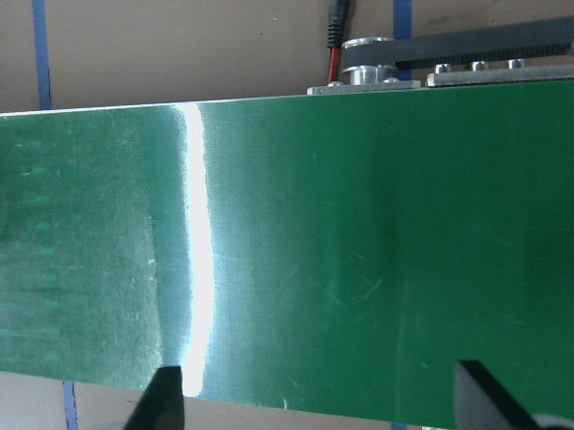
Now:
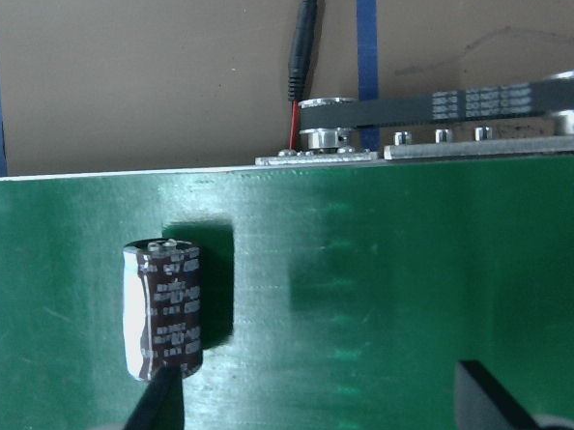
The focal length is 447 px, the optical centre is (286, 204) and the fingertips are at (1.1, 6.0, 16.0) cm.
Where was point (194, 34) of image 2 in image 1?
out of view
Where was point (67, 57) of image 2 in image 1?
[113, 6]
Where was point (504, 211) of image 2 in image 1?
[536, 130]
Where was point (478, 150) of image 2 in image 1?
[513, 76]
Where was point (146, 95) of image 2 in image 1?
[190, 42]
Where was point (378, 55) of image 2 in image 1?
[412, 6]
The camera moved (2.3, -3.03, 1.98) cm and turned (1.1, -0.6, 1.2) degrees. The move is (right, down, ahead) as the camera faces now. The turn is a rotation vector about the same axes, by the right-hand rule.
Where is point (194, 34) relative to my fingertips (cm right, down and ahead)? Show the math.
Same point in image 1: out of view, so can't triangulate
Depth by eye ≈ 25.0 cm
Right of the camera = (x - centre x) × depth / focal length = (194 - 286) × 25.0 / 447 = -5.1 cm
Down from the camera = (y - centre y) × depth / focal length = (34 - 204) × 25.0 / 447 = -9.5 cm
From the fingertips = (right, down, depth) - fingertips = (-5.1, -9.5, 25.0) - (1.1, 6.0, 16.0) = (-6.2, -15.5, 9.0) cm
Would closing now pinch that exact spot? no
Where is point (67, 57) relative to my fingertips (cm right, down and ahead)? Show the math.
Same point in image 1: (113, 6)
Lens distortion: small
With the camera's turn undone = (113, 6) rotated by (-1.1, 0.6, -1.2) degrees = (116, 21)
Parallax in x = 116 - 67 = 49 px
Pixels from centre = 116 - 286 = -170 px
Depth = (focal length × move right - pixels from centre × move ahead) / parallax = (447 × 2.3 - (-170) × 1.98) / 49 = (1028.1 - (-336.6)) / 49 = 1364.7 / 49 = 27.9 cm
Right of the camera = (x - centre x) × depth / focal length = (67 - 286) × 27.9 / 447 = -13.7 cm
Down from the camera = (y - centre y) × depth / focal length = (57 - 204) × 27.9 / 447 = -9.2 cm
From the fingertips = (right, down, depth) - fingertips = (-13.7, -9.2, 27.9) - (1.1, 6.0, 16.0) = (-14.8, -15.2, 11.9) cm
Would closing now pinch that exact spot? no
